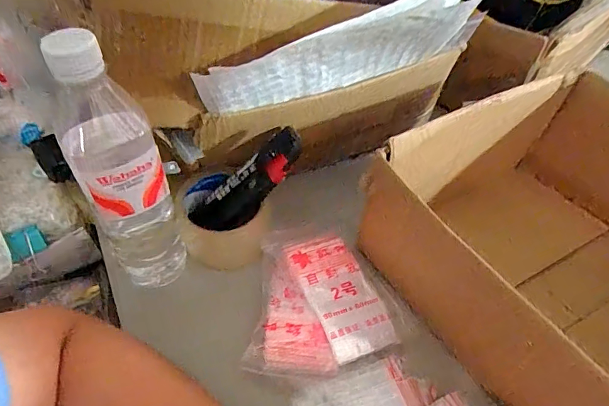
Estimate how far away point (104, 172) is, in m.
0.305
